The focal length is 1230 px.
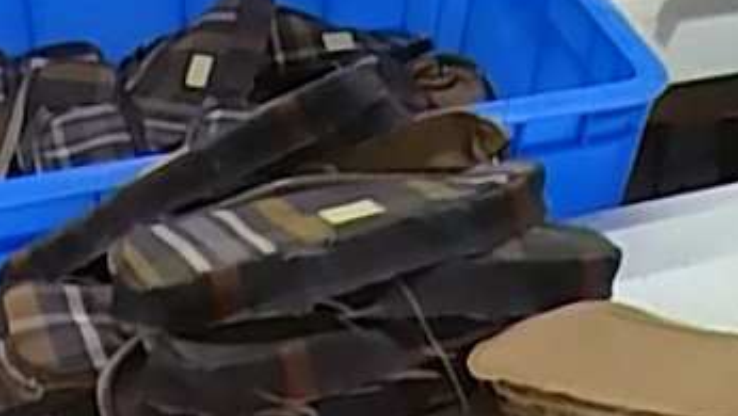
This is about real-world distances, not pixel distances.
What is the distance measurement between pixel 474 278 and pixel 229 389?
10.8 cm

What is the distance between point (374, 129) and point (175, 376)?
0.547 feet

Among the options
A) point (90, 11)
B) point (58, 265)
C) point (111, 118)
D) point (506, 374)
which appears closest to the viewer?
point (506, 374)

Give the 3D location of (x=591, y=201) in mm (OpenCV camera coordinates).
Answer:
(128, -4, 704)

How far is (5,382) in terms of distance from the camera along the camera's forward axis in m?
0.497

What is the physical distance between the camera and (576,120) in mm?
655

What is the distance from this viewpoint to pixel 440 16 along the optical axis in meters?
0.929

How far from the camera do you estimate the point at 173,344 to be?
450mm

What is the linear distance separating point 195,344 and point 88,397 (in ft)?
0.210

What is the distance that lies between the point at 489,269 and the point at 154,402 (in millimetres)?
140

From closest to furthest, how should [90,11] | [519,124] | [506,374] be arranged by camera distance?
[506,374] → [519,124] → [90,11]

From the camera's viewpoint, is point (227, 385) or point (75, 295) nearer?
point (227, 385)

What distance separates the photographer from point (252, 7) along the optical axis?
0.850 m

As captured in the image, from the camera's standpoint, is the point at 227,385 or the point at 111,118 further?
the point at 111,118

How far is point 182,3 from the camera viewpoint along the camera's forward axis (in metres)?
0.966

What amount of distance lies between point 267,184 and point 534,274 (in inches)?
4.74

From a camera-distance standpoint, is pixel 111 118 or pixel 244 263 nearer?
pixel 244 263

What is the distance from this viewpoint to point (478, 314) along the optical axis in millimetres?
478

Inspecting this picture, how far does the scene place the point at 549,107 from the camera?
64.5cm

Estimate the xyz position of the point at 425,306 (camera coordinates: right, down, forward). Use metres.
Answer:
(0.022, 0.038, 0.473)

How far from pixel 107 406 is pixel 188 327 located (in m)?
0.043

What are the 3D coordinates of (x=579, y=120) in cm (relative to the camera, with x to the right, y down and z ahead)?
(11.2, -4.7, 65.5)

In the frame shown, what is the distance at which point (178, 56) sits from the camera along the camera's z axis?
0.845 meters
